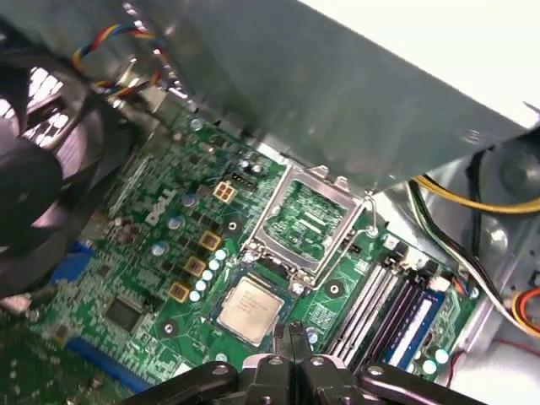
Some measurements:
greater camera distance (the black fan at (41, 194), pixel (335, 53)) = black fan at (41, 194)
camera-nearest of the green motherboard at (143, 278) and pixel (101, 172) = pixel (101, 172)
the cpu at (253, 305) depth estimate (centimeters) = 20.4
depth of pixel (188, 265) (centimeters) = 20.5
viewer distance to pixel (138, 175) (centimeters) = 21.8
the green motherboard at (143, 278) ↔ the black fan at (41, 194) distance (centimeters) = 9.9
